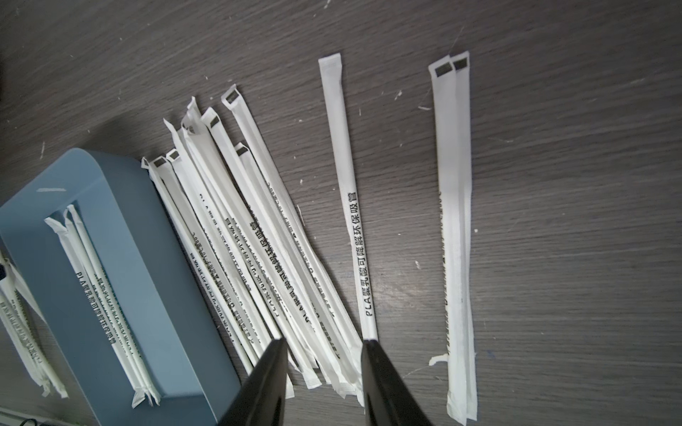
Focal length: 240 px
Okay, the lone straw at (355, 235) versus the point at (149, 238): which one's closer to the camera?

the lone straw at (355, 235)

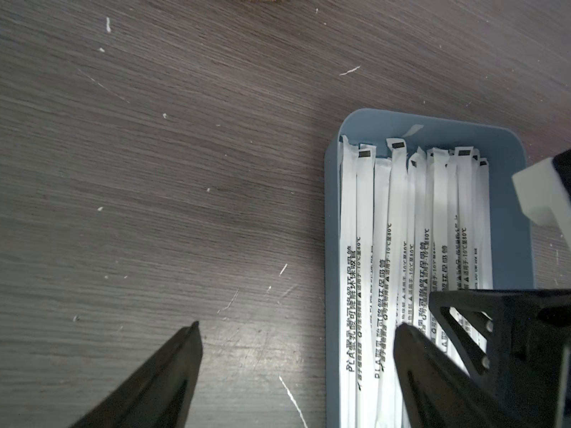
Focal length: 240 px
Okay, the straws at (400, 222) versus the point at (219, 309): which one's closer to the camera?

the point at (219, 309)

